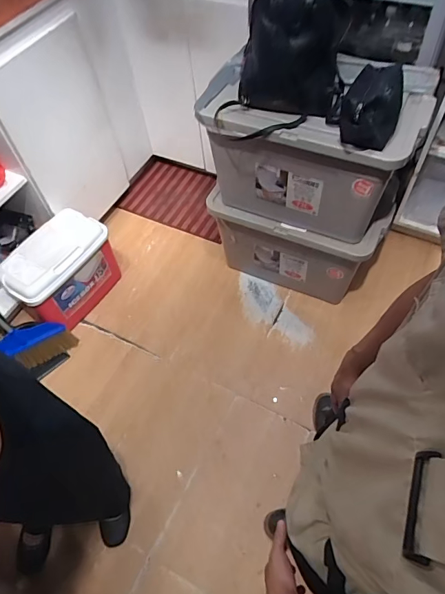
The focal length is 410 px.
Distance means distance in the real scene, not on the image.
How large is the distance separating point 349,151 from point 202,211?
3.450 ft

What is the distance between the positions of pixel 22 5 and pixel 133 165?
2.384ft

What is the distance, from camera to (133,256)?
1.923 meters

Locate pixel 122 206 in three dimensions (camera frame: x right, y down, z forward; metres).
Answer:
(-0.504, -0.455, 2.080)

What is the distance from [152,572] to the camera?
1.228m

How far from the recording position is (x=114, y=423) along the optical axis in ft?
4.764

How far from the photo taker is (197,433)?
1455 millimetres

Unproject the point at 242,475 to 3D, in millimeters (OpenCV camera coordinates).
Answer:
(65, 588, 1367)

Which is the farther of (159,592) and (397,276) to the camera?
(397,276)

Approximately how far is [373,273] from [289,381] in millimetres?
590

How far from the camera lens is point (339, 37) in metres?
1.052

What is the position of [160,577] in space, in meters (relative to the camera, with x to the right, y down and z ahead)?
(-0.185, 0.842, 1.241)

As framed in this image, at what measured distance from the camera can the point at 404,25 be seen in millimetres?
1278

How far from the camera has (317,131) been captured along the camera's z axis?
1118 mm

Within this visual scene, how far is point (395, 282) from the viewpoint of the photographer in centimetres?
168.3

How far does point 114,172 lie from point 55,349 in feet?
2.933

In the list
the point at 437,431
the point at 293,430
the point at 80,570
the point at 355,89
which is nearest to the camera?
the point at 437,431

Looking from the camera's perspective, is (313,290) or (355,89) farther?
(313,290)

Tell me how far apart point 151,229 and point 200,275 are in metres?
0.377

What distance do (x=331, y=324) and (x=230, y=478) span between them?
68.1 cm

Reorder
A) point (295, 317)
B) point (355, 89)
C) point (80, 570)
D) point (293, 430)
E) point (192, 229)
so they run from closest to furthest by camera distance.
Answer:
point (355, 89) → point (80, 570) → point (293, 430) → point (295, 317) → point (192, 229)

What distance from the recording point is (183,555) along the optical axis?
4.063 feet

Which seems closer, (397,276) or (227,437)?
(227,437)
